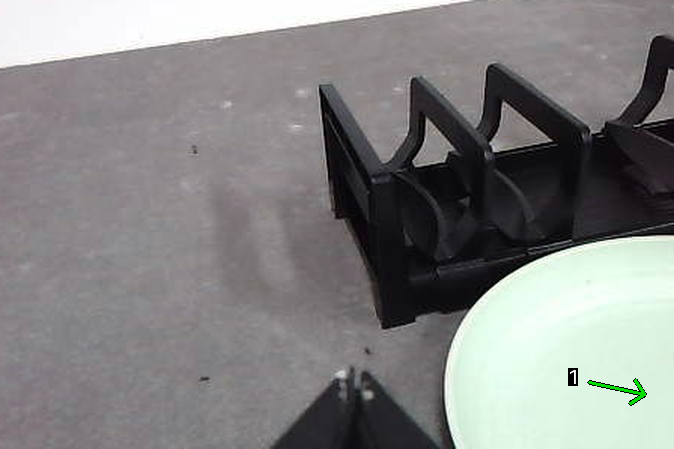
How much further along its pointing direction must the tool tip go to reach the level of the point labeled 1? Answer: 0.133 meters
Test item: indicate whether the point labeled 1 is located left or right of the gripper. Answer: right
